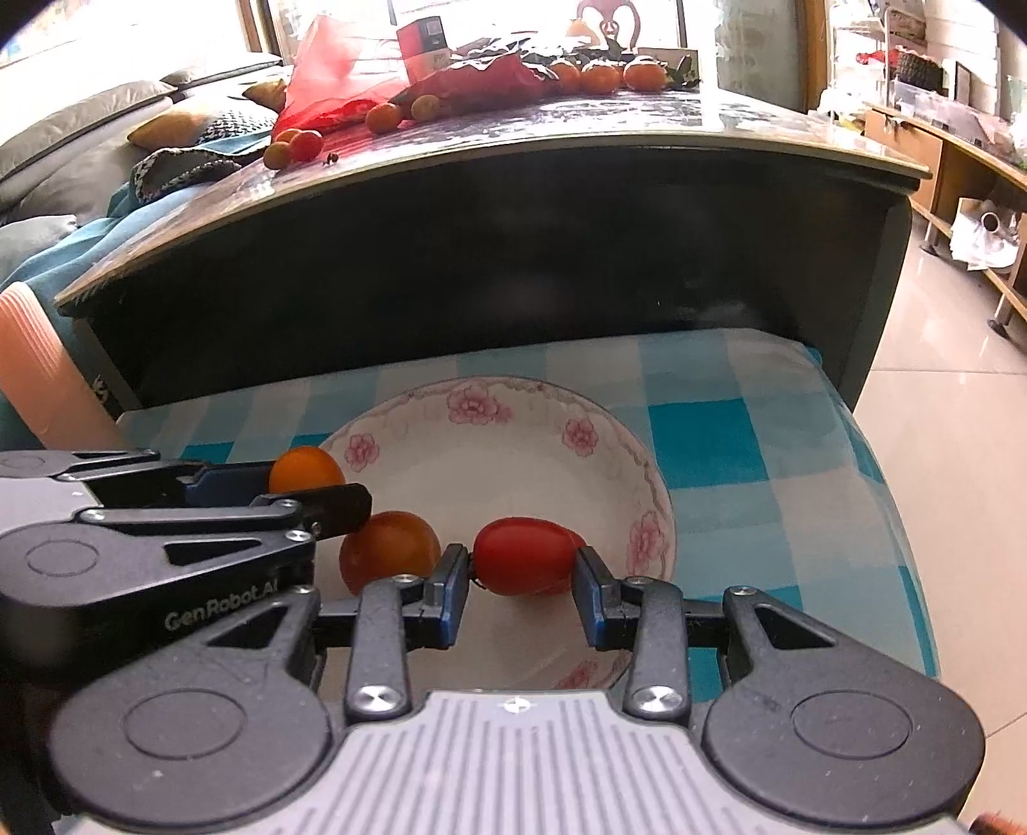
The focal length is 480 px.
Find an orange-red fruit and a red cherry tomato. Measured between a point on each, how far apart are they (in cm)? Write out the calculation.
Orange-red fruit: at (386, 551), depth ~ 16.3 cm
Red cherry tomato: at (523, 556), depth ~ 13.4 cm
Gap in the image plane ~ 4.9 cm
Depth gap = 16.3 - 13.4 = 2.9 cm
Straight-line distance = sqrt(gap in the image plane**2 + depth gap**2) = sqrt(4.9**2 + 2.9**2) = 5.7 cm
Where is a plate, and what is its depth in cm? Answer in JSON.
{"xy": [474, 401], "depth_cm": 24.6}
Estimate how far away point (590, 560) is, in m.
0.124
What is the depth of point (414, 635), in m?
0.095
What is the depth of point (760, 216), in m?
0.215
